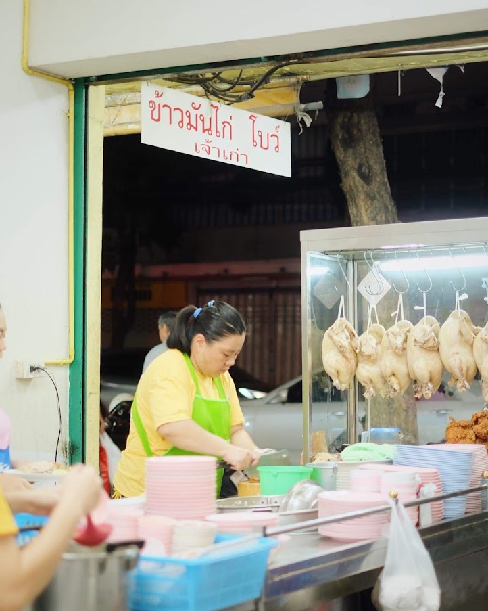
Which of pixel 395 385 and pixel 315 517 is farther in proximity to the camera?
pixel 395 385

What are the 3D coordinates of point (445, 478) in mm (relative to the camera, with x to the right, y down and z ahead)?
(756, 649, 3505)

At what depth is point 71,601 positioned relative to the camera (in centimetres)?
199

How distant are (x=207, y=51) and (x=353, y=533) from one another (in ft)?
8.03

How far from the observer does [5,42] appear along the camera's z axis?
4603mm

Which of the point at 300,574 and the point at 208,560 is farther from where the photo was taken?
the point at 300,574

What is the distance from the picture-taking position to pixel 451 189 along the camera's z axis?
1198 centimetres

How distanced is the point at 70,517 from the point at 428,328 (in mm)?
2787

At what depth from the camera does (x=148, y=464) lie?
104 inches

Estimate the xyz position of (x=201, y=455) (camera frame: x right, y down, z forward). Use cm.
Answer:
(-17, 60, 379)

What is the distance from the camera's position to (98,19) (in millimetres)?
4505

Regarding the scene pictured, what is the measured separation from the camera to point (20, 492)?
2127 mm

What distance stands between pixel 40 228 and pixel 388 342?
1852 millimetres

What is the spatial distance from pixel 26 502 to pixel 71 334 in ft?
9.42

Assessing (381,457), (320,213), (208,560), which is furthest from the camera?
(320,213)

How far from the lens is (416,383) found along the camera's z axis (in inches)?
176

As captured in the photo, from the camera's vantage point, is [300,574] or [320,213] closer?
[300,574]

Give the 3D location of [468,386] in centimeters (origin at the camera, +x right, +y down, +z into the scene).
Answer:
(102, 36, 423)

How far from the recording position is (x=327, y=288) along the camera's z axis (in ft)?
15.3

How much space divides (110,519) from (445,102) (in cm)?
1007

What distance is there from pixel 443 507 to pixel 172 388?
1.12m

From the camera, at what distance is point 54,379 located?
15.9 ft

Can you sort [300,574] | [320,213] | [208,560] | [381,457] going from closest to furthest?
1. [208,560]
2. [300,574]
3. [381,457]
4. [320,213]
